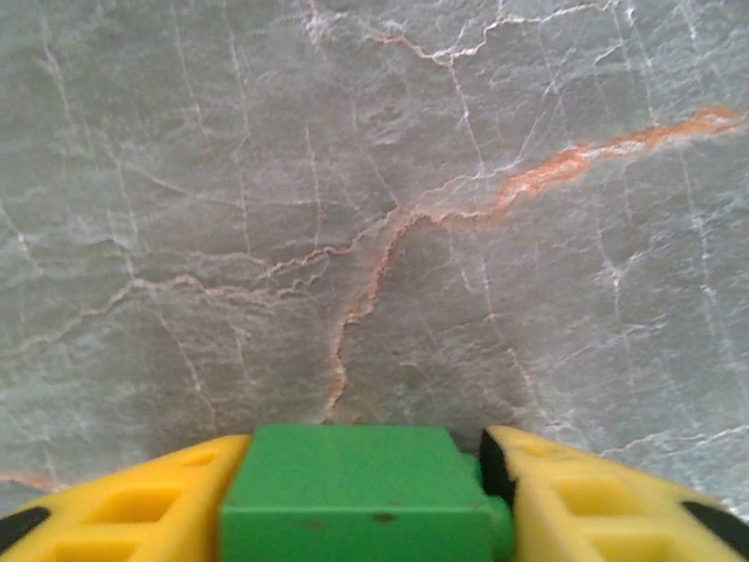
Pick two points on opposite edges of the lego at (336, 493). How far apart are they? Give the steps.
True size: about 3.8 cm
Endpoints: (227, 493), (485, 493)
Apparent size = 485 - 227 = 258 px
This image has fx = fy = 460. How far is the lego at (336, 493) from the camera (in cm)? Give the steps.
Depth = focal length * true size / apparent size = 460 * 3.8 / 258 = 6.8 cm
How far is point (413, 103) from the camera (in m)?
0.091
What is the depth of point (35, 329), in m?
0.089
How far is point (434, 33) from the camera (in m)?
0.091
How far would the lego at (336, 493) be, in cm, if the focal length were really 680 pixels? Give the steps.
Depth = focal length * true size / apparent size = 680 * 3.8 / 258 = 10.0 cm
